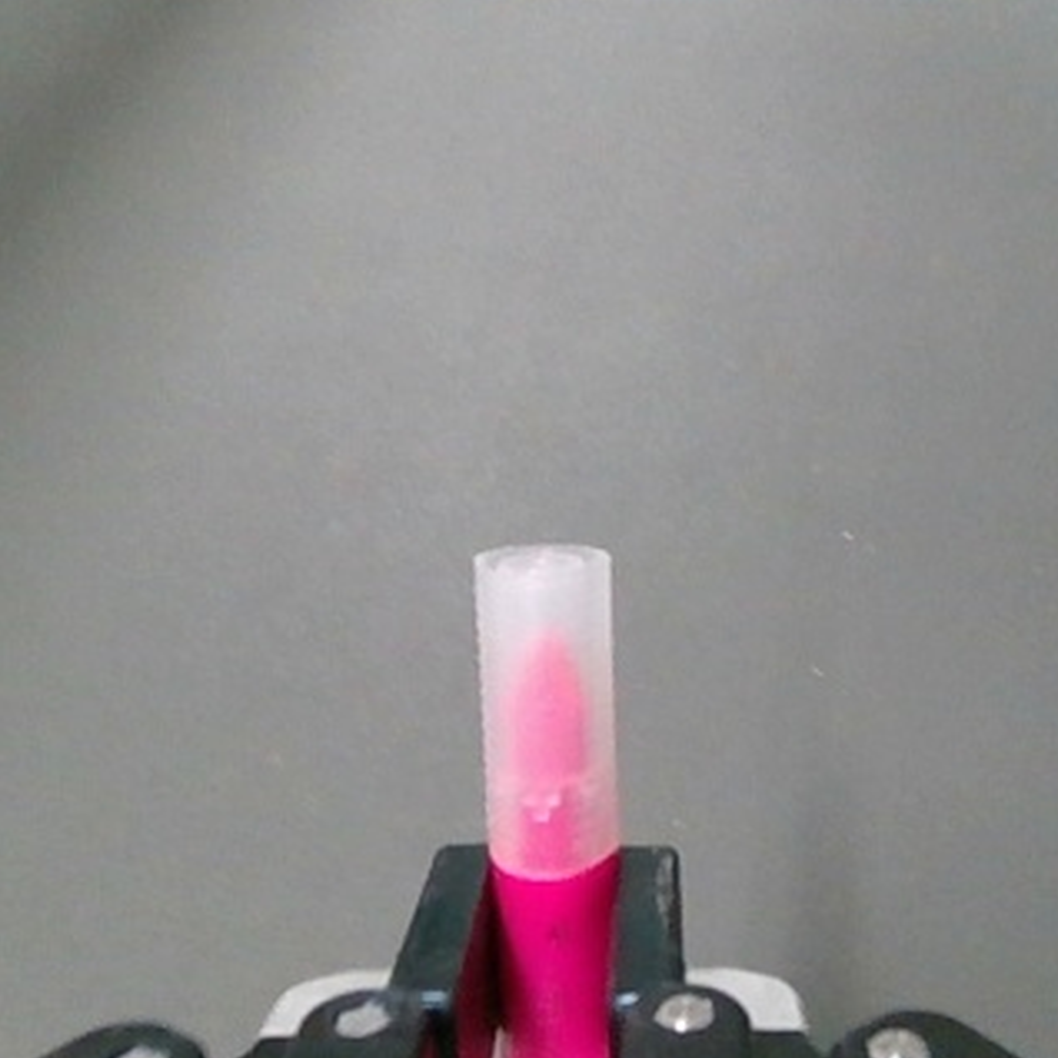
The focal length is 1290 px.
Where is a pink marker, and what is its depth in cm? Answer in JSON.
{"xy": [540, 597], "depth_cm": 13.9}
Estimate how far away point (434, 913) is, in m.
0.146
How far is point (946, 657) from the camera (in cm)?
36.8
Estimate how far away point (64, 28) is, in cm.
58.1
